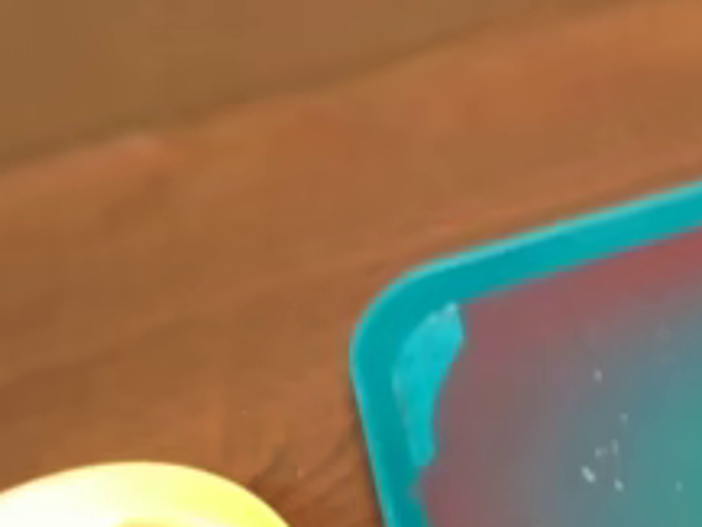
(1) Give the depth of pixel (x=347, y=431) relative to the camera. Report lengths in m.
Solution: approximately 0.413 m
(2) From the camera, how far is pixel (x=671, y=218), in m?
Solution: approximately 0.440 m
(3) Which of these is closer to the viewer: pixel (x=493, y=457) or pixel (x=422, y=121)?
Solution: pixel (x=493, y=457)
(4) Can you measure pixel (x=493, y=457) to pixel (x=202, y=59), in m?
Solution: approximately 0.318 m
